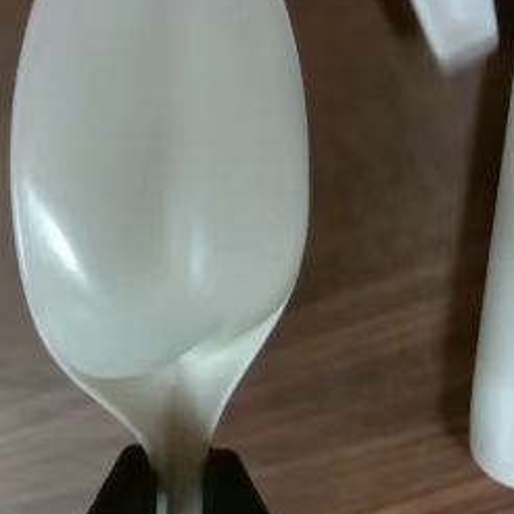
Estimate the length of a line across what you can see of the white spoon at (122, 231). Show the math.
Real size ≈ 4.3 cm
Edge pixels: (17, 231), (304, 231)
Apparent size = 304 − 17 = 287 px
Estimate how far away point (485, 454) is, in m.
0.115
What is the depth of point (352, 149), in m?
0.099
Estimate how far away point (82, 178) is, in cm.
9.8
